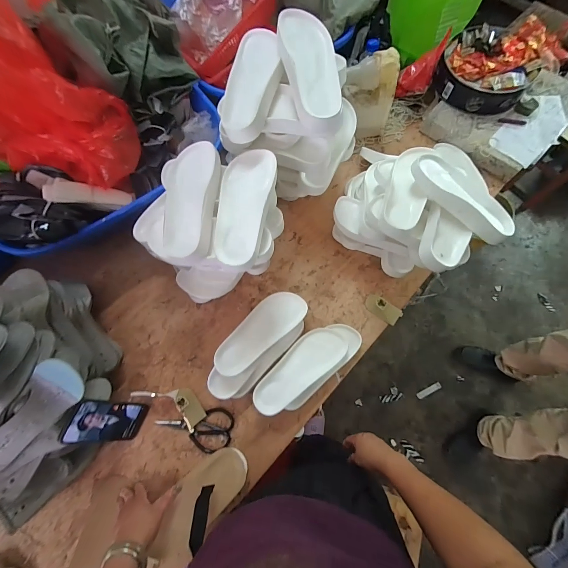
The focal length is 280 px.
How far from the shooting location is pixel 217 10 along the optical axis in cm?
79.2

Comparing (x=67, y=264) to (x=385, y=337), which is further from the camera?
(x=385, y=337)

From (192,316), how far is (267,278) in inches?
8.43

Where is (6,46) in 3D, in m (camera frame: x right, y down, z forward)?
(-0.434, -0.370, 0.439)

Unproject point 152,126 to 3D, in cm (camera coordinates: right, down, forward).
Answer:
(-31.0, -37.4, 66.5)

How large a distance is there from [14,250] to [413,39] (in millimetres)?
1229

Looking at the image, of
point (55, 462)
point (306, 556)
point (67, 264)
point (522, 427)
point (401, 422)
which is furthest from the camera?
point (401, 422)

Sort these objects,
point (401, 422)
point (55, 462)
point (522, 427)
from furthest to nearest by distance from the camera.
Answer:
point (401, 422) → point (522, 427) → point (55, 462)

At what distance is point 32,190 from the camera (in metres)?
0.566

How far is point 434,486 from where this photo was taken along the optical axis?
0.442m

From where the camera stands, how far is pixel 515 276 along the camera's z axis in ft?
4.749

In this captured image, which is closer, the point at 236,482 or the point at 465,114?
the point at 236,482

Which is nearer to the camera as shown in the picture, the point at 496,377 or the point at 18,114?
the point at 18,114

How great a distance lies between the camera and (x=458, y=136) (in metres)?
0.817

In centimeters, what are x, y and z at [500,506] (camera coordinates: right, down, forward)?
(90.2, 92.6, 116.8)

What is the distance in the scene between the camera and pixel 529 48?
0.798 meters

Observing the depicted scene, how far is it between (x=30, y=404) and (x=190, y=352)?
0.297 m

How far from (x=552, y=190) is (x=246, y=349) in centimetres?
187.5

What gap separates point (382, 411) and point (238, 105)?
129.8 centimetres

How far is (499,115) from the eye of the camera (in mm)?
830

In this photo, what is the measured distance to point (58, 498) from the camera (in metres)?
0.593

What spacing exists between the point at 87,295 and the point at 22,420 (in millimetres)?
266

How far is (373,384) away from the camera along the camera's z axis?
1315 millimetres
